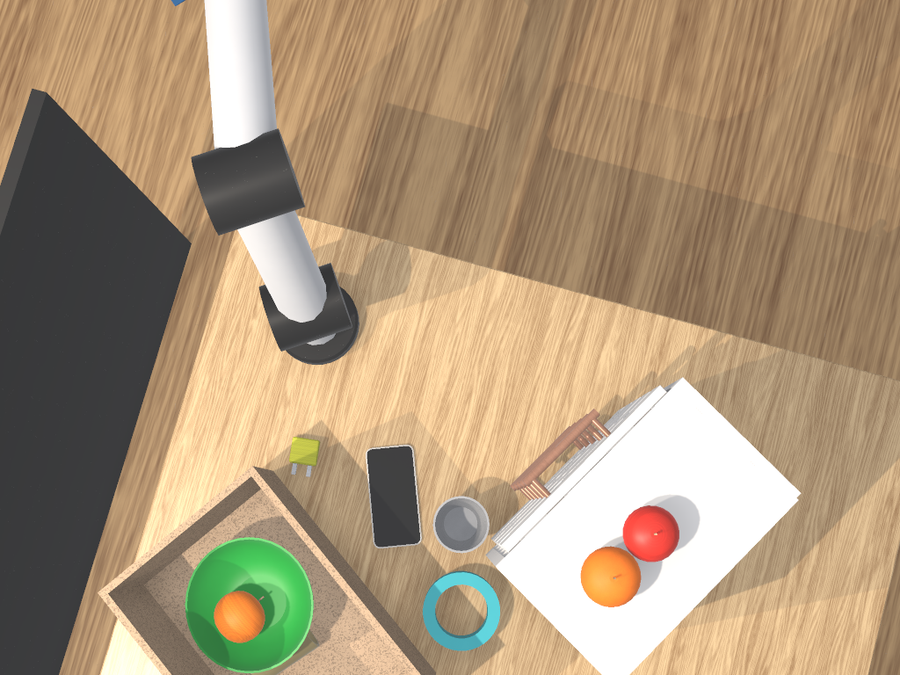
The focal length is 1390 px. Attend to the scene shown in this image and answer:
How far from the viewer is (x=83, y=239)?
2.13m

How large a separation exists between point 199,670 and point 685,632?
0.70 meters

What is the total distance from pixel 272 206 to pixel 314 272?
23.9 centimetres

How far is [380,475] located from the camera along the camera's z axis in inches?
81.03

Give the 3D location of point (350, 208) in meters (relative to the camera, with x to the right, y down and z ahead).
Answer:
(-0.203, -0.262, 2.838)

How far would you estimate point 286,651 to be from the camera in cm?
194.5

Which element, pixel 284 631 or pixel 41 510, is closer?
pixel 284 631

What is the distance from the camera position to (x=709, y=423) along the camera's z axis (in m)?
1.63

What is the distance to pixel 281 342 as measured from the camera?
1892mm

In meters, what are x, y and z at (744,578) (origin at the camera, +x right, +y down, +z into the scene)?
(0.433, 0.355, 2.048)

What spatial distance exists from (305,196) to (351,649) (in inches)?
43.66

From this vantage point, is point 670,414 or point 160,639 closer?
point 670,414

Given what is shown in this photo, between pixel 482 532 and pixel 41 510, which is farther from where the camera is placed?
pixel 41 510

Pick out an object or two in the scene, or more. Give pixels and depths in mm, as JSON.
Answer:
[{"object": "bowl", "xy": [258, 579], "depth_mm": 1993}, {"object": "cup", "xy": [460, 524], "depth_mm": 2054}]

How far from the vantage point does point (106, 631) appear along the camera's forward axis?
2.73 meters

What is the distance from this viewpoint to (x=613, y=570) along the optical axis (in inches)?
61.07

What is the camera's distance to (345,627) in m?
2.04

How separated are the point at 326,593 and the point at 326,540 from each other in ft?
0.28
